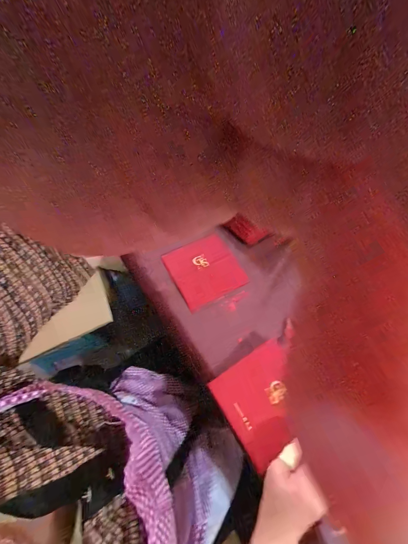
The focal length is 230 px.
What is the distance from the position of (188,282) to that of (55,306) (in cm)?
28.4

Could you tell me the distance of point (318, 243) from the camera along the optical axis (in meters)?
0.483

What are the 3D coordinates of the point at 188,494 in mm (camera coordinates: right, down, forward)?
(-29, 409, 429)

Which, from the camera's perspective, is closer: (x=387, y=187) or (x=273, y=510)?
(x=273, y=510)

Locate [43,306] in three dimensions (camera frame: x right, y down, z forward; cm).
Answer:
(-15.8, 3.4, 23.1)

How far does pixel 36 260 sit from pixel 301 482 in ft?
1.341

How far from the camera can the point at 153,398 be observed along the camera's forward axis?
21.25 inches

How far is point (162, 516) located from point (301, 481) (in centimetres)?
18.1

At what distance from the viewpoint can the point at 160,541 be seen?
0.228 metres

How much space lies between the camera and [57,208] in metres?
0.349

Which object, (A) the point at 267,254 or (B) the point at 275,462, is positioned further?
(A) the point at 267,254

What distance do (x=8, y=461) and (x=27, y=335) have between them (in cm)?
10.8

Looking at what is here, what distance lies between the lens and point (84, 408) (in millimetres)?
256

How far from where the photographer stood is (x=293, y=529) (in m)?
0.294

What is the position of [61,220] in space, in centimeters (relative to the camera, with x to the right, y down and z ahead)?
(-22.5, -8.1, 36.8)

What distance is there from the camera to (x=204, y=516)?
425mm

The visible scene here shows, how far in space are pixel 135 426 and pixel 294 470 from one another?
0.291 metres

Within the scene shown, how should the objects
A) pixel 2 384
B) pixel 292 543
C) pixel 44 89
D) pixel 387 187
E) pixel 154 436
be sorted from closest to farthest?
pixel 44 89, pixel 2 384, pixel 292 543, pixel 387 187, pixel 154 436

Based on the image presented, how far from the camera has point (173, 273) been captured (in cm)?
49.5

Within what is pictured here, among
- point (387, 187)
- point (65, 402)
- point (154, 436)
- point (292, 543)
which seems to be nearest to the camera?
point (65, 402)

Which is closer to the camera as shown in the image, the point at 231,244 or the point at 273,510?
the point at 273,510

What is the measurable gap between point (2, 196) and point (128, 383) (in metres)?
0.415

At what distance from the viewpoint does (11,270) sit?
0.204 metres
